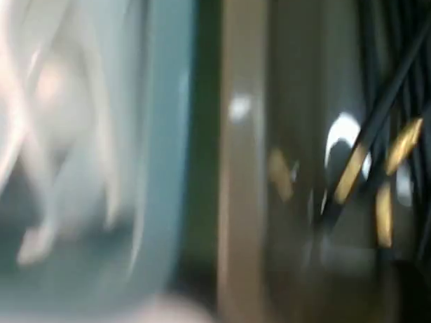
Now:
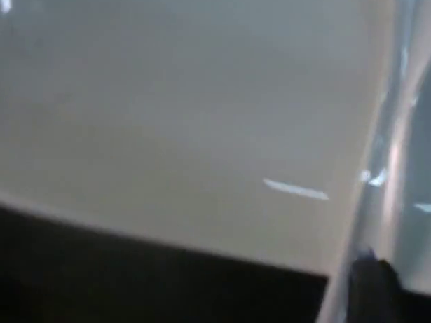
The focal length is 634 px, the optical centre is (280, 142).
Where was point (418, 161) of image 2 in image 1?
out of view
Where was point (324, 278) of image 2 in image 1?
out of view
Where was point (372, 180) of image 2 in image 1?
out of view
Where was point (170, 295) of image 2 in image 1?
out of view
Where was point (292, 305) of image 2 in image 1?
out of view
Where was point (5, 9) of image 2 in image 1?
out of view
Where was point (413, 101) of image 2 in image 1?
out of view
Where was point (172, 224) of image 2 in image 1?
out of view
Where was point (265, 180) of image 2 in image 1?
out of view
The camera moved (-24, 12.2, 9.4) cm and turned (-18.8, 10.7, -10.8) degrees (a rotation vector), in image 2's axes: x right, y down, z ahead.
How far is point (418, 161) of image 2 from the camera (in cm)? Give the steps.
Match in image 1: out of view, so can't triangulate
Depth: about 21.5 cm
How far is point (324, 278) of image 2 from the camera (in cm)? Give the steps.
Match in image 1: out of view, so can't triangulate
Depth: about 22.0 cm
